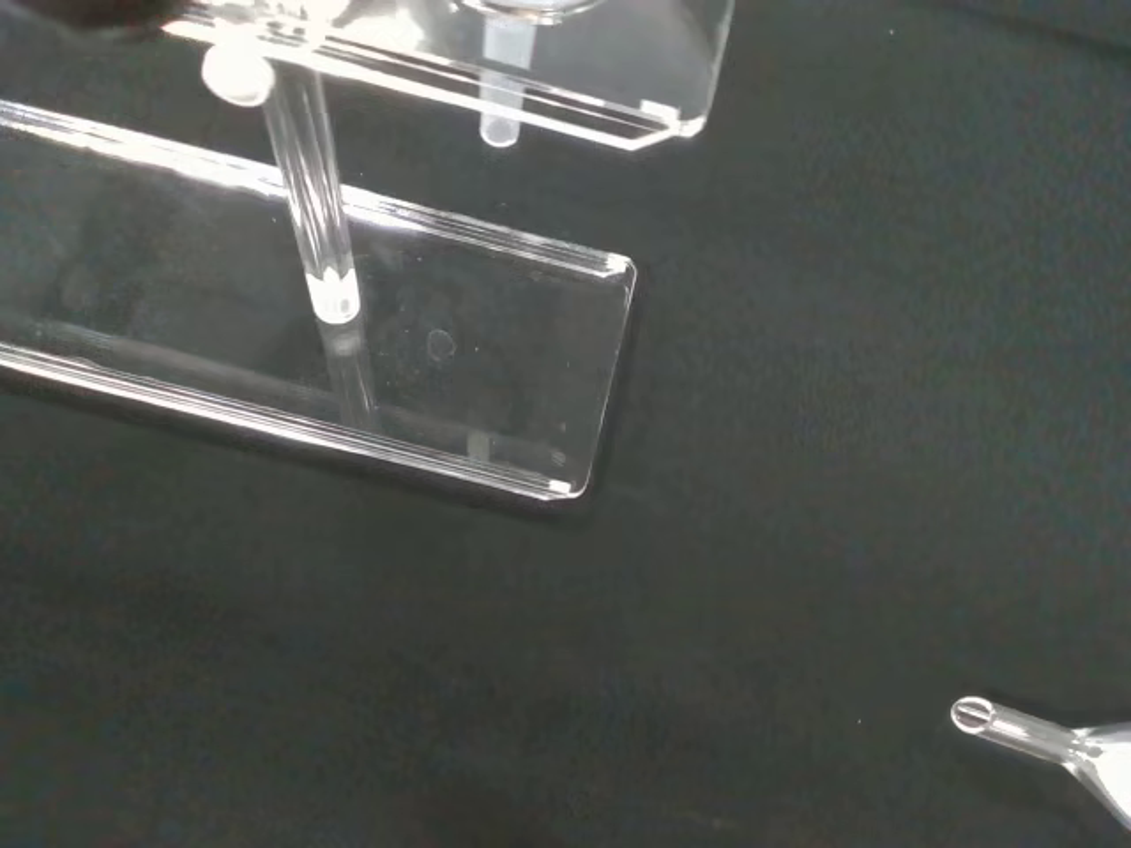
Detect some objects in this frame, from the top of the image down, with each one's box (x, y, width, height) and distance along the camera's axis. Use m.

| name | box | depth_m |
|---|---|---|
| clear acrylic rack | [0, 0, 732, 502] | 0.385 |
| clear glass tube | [481, 16, 56, 132] | 0.207 |
| clear glass tube | [263, 65, 98, 260] | 0.279 |

